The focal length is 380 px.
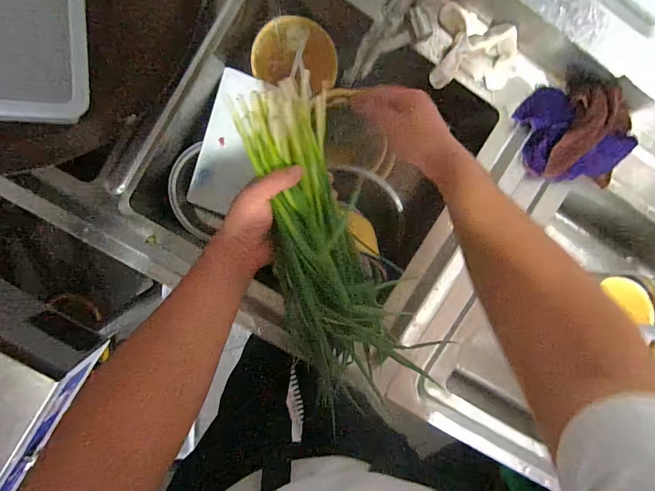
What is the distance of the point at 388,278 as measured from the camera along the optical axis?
0.508 metres

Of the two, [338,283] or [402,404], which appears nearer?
[338,283]

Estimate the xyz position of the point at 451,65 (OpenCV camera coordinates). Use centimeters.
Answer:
(18.0, -26.2, 55.2)

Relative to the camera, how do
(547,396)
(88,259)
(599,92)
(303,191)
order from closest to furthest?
(547,396), (303,191), (599,92), (88,259)

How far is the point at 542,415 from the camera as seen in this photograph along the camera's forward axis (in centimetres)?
34.6

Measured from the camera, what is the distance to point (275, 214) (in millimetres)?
418

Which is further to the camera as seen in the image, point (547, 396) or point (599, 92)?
point (599, 92)

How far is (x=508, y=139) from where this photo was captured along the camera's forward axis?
22.75 inches

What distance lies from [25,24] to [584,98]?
885mm

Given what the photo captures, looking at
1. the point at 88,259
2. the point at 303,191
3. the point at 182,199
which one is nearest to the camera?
the point at 303,191

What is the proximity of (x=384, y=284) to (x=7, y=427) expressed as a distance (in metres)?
0.655

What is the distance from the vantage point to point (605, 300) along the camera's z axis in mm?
321

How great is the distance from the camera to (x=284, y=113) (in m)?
0.414

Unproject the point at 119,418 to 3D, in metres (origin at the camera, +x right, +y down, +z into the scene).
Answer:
(-0.186, 0.154, 0.336)

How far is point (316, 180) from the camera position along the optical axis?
429 mm

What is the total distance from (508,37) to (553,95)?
0.104 metres

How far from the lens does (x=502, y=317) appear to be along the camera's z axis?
1.254ft

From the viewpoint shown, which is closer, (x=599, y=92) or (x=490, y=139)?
(x=599, y=92)

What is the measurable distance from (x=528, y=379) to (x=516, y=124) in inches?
15.19

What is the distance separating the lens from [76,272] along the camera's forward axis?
76.5 cm

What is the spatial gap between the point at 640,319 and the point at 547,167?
0.454m

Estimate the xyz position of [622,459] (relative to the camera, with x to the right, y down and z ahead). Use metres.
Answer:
(0.187, 0.136, 0.242)

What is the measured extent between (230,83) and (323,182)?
0.295m
